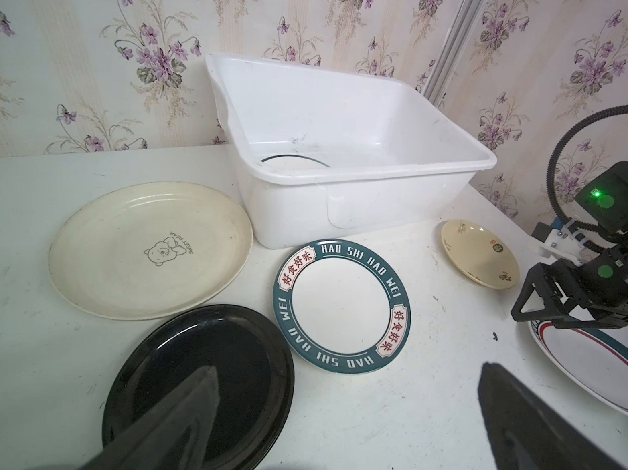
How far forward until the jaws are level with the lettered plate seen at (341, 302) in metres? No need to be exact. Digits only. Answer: 0.22
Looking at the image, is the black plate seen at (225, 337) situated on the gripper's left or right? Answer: left
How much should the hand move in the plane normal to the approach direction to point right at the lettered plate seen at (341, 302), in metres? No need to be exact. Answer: left by 0.01 and down by 0.16
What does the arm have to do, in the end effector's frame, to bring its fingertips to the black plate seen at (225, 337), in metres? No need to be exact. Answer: left by 0.13, down by 0.14 and forward by 0.14
